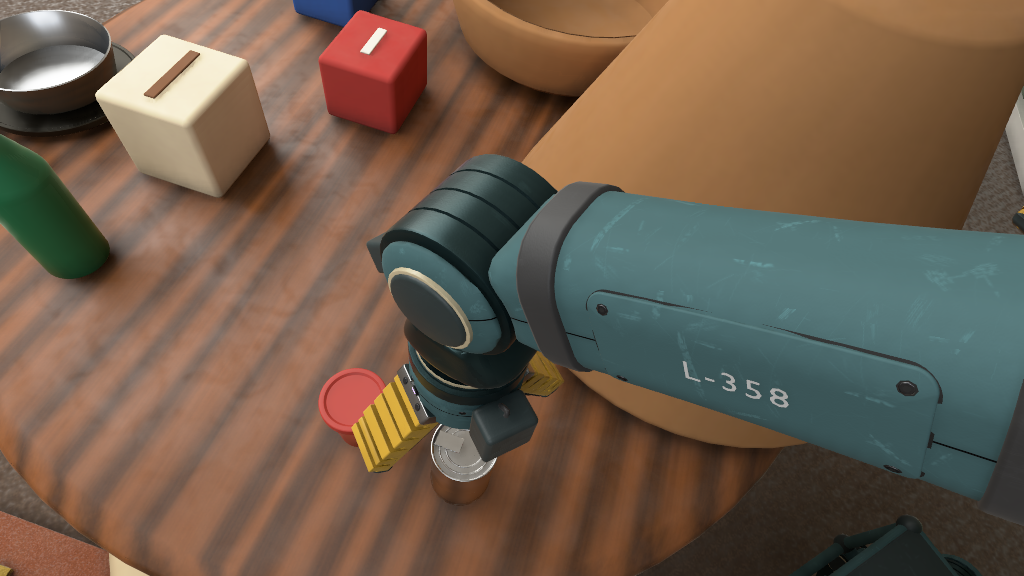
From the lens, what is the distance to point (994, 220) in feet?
6.751

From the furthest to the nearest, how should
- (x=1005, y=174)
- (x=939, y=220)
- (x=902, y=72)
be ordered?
(x=1005, y=174), (x=939, y=220), (x=902, y=72)

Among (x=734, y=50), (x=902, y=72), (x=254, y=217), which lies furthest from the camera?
(x=254, y=217)

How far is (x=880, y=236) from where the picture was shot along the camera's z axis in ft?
0.487

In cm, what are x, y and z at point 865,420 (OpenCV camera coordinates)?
(8.9, 3.3, 14.6)

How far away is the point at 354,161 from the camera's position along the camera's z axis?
0.815 m

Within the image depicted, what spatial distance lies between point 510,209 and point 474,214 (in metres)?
0.015

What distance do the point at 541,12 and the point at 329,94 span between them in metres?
0.454

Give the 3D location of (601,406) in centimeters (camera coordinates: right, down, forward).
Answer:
(10.2, 13.5, 66.1)

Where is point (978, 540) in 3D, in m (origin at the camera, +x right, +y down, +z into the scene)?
(1.147, 0.621, 1.423)

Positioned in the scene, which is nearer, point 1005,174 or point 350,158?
point 350,158

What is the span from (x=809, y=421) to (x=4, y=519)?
1554 mm

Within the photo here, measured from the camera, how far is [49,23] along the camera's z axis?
81.4cm

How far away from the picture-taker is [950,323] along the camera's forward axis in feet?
0.417

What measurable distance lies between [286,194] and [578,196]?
25.96 inches

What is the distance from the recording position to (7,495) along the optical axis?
122.0cm

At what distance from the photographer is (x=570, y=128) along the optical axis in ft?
2.160

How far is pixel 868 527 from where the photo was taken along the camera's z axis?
1.407 m

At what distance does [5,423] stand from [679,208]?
70.4cm

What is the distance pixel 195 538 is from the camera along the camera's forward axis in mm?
540

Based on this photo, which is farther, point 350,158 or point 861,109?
point 350,158

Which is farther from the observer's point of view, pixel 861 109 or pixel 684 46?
pixel 684 46

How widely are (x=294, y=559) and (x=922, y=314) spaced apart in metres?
0.563
